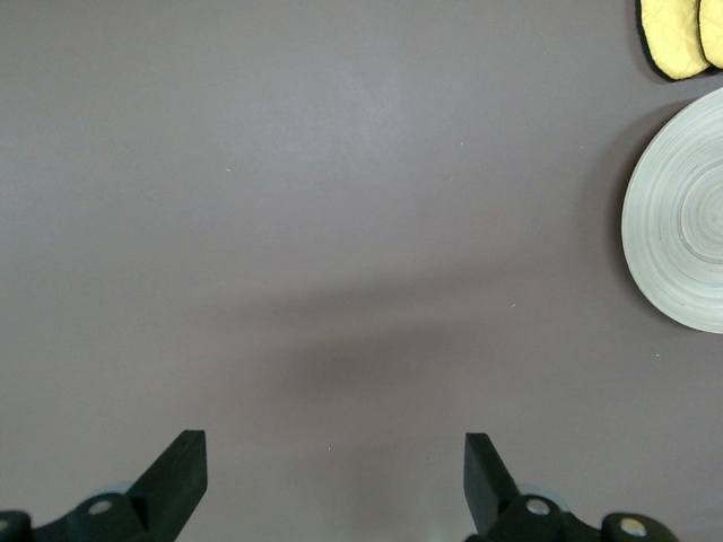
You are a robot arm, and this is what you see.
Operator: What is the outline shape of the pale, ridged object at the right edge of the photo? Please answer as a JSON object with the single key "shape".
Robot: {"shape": "round"}
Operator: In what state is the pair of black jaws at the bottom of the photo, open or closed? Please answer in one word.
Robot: Open
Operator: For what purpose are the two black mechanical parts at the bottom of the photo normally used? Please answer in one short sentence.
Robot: They are normally used to grasp and hold objects.
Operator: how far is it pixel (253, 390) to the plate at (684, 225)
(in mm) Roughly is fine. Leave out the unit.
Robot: 579
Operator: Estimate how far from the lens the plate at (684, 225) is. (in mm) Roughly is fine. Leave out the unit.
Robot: 530
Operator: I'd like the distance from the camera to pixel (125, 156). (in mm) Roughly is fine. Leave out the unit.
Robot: 517
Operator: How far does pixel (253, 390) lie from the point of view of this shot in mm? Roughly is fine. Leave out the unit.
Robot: 576
